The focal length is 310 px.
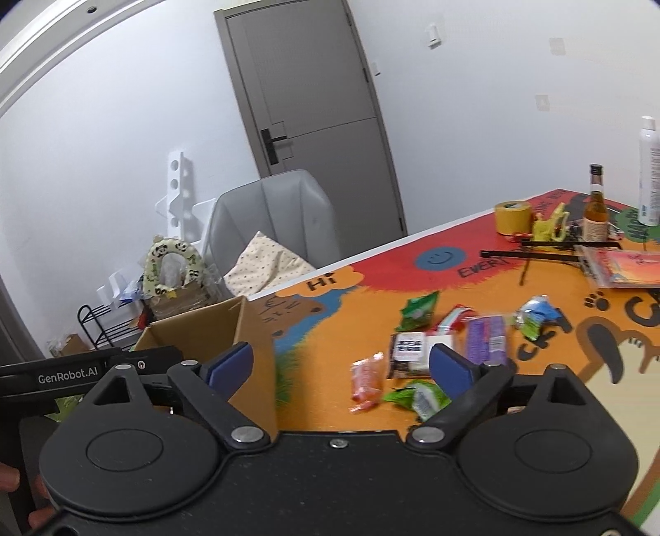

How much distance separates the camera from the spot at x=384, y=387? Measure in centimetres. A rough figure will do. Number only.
31
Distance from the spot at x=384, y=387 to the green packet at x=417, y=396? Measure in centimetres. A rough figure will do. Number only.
6
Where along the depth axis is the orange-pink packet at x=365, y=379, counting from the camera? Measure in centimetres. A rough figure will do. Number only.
30
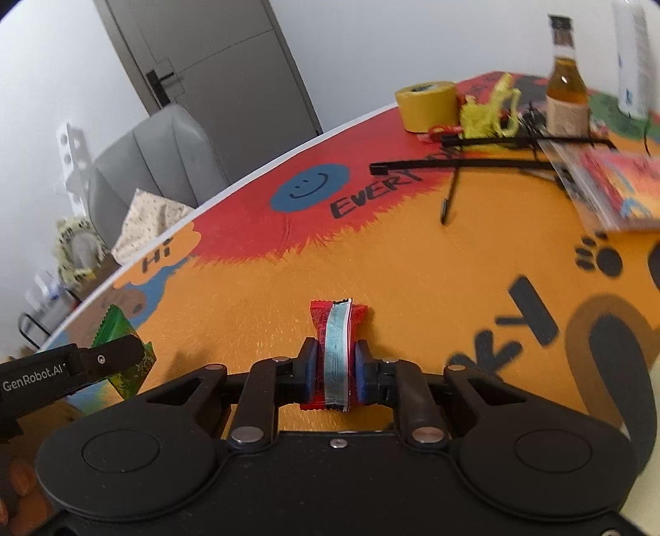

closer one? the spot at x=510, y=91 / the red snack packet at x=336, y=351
red snack packet at x=336, y=351
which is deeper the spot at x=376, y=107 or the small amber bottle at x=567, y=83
spot at x=376, y=107
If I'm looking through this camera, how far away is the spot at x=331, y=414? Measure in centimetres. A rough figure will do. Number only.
15
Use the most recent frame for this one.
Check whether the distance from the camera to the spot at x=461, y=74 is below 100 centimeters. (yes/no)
Yes
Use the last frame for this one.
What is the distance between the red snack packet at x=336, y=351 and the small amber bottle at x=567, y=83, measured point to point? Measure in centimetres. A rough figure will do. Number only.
33
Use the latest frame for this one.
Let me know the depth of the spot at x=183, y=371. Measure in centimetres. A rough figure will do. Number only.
20
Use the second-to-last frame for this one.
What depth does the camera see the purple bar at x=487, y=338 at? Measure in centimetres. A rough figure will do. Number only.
29
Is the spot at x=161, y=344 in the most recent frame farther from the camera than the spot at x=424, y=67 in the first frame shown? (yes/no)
No
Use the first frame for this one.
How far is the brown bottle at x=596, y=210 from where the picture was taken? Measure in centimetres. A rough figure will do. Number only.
38
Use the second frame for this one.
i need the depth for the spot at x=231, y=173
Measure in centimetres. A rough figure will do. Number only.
173
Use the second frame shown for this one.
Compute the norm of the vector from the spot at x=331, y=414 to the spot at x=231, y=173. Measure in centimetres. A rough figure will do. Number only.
183
